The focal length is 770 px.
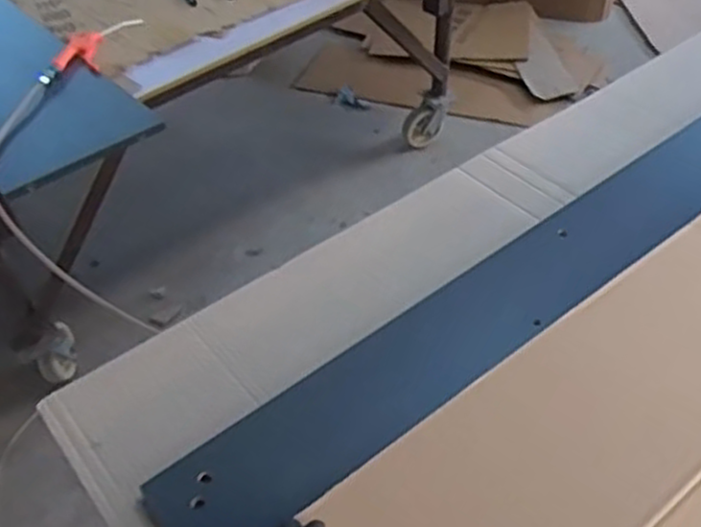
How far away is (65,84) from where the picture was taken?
4.591 ft

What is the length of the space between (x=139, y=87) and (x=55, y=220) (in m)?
0.294

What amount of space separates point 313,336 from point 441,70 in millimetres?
1338

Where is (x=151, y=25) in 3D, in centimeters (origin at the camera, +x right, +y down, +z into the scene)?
(-40.2, -48.2, 155.4)

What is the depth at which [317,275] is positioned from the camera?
0.862 m

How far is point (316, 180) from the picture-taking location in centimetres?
207.0

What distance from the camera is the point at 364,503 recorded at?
66.6cm

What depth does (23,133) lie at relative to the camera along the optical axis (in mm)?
1317

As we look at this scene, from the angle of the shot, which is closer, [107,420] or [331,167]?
[107,420]

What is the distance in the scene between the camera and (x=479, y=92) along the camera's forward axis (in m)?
2.307

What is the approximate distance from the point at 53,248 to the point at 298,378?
88.2 cm

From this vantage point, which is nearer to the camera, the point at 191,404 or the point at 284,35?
the point at 191,404

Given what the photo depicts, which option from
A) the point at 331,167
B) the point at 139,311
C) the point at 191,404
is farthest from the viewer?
the point at 331,167

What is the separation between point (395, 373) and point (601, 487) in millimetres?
214

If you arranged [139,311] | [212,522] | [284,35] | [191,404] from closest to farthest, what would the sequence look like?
[212,522]
[191,404]
[284,35]
[139,311]

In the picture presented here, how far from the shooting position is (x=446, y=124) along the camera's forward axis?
214.2cm

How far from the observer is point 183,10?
1.578 m

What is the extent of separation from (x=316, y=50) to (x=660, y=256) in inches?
68.16

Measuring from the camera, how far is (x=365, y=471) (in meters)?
0.690

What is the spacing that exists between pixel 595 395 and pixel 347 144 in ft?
5.105

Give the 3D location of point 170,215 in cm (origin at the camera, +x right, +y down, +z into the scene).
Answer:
(-45.5, -12.3, 195.8)

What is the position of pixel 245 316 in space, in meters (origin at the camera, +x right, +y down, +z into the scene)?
(-0.112, 0.056, 0.834)

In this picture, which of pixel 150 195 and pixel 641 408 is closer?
pixel 641 408
